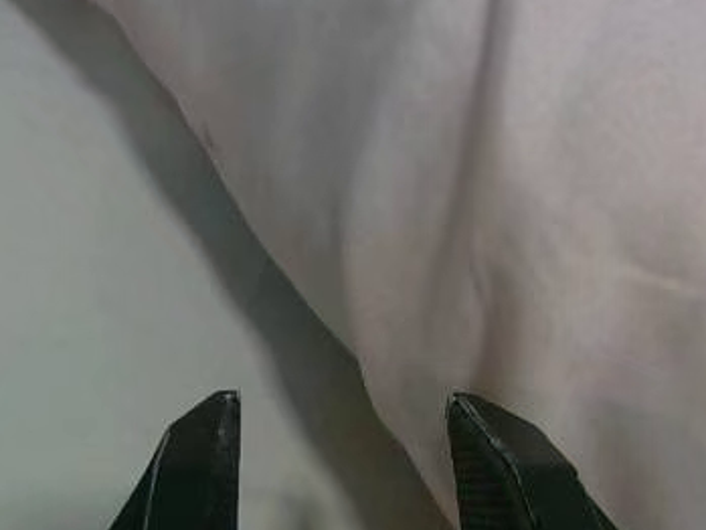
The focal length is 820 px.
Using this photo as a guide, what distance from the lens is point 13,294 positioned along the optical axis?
21.3 cm

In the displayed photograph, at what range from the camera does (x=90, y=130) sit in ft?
0.841

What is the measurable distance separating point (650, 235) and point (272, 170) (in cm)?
9.0

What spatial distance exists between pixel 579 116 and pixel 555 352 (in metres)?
0.034

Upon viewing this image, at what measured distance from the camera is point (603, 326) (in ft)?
0.375

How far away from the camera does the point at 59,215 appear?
0.232 meters

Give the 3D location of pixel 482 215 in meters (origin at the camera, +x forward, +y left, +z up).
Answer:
(0.125, -0.019, 0.007)

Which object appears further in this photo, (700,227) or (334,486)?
(334,486)

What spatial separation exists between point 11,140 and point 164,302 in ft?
0.265

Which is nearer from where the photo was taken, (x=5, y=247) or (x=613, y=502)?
(x=613, y=502)

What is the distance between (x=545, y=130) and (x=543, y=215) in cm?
1.3

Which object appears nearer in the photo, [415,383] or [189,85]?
[415,383]

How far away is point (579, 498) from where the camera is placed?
3.38 inches

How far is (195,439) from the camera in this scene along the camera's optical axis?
0.304 ft

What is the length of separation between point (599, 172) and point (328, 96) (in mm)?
60

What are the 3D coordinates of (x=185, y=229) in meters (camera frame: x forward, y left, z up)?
(0.234, 0.049, 0.010)

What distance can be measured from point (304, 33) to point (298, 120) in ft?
0.056

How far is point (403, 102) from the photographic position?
0.459 feet

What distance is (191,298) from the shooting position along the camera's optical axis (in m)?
0.219

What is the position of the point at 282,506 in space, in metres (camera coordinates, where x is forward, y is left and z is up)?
(0.185, 0.016, -0.055)

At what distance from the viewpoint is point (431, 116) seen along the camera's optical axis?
0.135 meters
